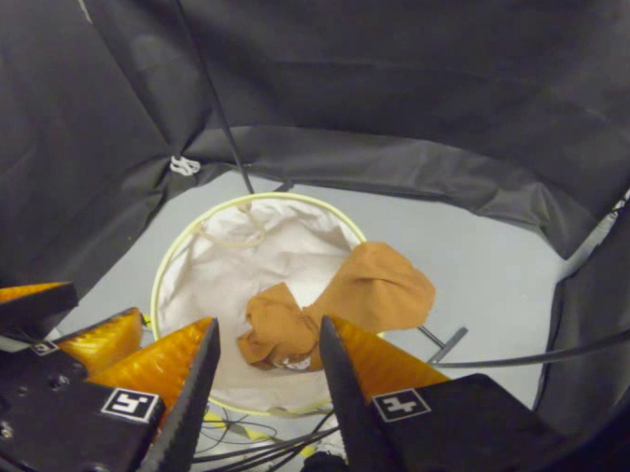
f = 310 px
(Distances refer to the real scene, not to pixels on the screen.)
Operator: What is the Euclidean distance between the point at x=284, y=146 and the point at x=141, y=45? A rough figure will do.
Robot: approximately 59cm
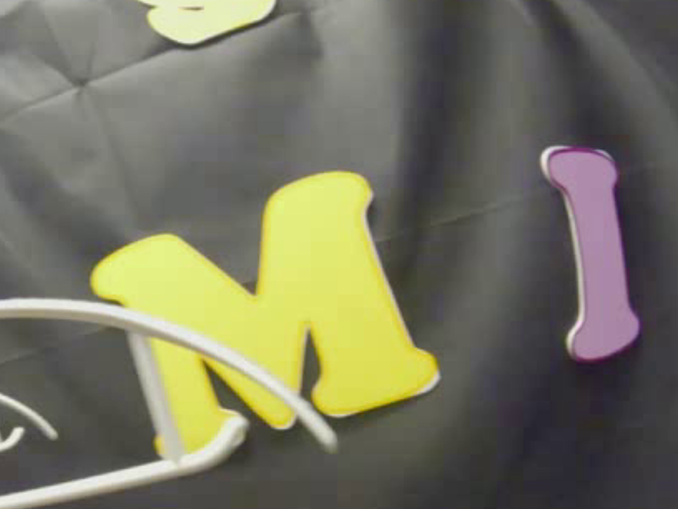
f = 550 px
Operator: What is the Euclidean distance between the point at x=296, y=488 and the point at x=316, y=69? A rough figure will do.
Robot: approximately 63cm
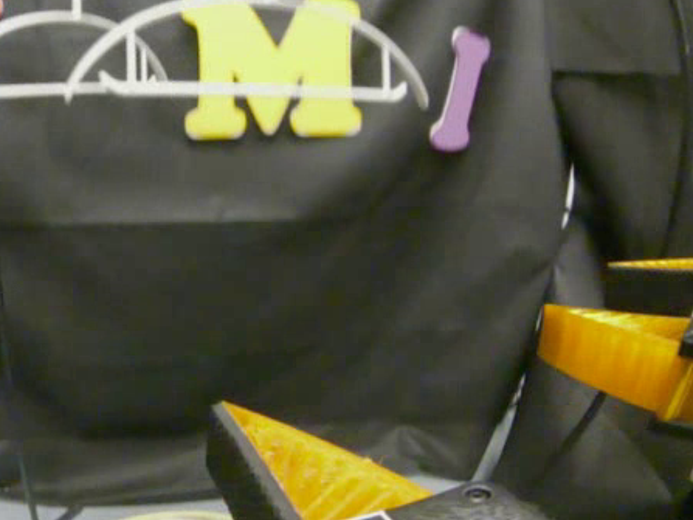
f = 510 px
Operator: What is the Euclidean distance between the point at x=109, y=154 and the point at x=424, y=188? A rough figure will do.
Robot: approximately 64cm
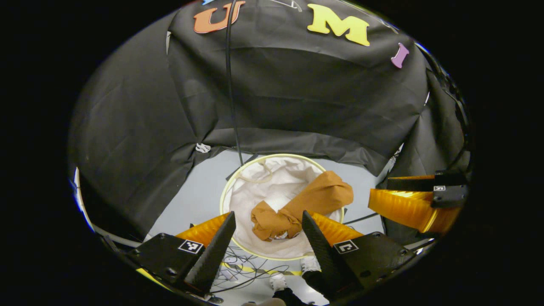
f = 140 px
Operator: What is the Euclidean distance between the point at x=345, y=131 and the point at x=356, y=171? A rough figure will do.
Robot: approximately 38cm
